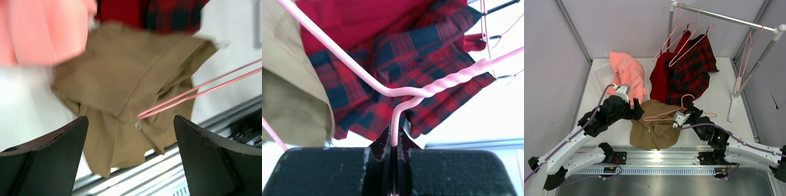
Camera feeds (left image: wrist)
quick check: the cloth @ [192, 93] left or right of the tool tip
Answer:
Right.
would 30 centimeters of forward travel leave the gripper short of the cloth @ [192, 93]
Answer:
Nope.
